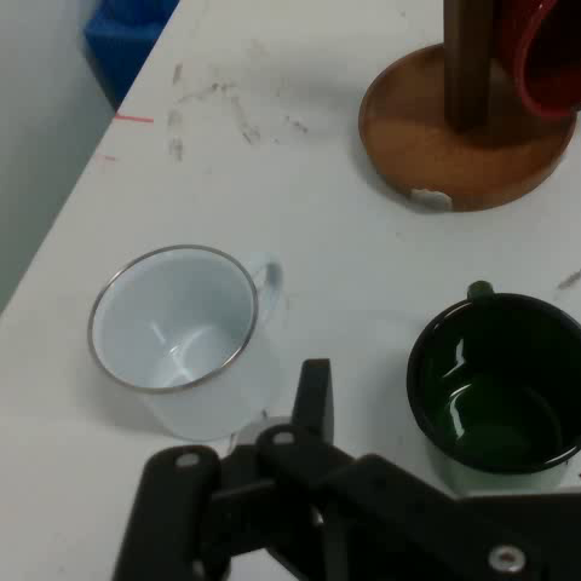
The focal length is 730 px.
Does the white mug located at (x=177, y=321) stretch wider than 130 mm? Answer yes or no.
No
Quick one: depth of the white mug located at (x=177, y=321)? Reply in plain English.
The picture puts the white mug located at (x=177, y=321) at a depth of 427 mm.
